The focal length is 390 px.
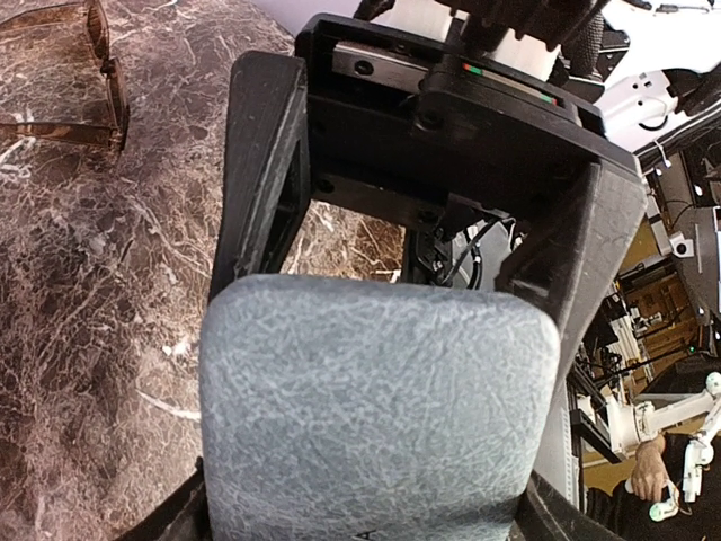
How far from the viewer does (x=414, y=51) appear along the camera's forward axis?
10.2 cm

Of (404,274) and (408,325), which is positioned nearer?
(408,325)

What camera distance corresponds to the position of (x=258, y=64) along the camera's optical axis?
0.291ft

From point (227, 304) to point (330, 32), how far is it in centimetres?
8.9

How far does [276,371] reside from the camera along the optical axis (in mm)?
60

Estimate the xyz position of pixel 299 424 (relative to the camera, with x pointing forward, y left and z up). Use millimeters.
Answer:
(61, 9, -25)

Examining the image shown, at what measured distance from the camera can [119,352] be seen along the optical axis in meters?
0.182

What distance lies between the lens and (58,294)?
16.7 cm

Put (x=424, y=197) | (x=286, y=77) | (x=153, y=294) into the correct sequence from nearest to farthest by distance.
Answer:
(x=286, y=77)
(x=424, y=197)
(x=153, y=294)

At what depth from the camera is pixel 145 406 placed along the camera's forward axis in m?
0.181

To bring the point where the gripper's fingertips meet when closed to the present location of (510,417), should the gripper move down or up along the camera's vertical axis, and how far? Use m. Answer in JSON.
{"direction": "up", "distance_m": 0.028}

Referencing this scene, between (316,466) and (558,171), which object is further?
(558,171)

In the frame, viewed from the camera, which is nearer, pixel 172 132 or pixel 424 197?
pixel 424 197

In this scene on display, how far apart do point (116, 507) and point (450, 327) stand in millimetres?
192

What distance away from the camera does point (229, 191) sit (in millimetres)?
86

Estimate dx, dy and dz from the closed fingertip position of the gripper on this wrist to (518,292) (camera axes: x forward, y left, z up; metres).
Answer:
(0.033, -0.056, 0.047)

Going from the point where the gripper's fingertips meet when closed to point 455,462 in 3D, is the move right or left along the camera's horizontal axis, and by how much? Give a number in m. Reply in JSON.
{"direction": "right", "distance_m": 0.017}

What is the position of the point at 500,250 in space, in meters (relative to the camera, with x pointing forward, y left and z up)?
(0.633, -0.258, 0.036)

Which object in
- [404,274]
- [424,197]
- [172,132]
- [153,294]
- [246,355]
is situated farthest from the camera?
[404,274]

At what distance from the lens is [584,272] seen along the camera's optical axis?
0.085 meters

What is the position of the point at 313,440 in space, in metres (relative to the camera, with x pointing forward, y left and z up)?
(0.061, 0.006, -0.028)

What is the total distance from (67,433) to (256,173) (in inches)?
6.59

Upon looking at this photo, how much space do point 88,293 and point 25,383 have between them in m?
0.063

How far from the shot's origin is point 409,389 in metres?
0.062

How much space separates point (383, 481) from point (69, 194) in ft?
0.770

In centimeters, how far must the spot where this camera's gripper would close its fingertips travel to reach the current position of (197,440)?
14.1

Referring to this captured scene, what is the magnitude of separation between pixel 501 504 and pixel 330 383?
45mm
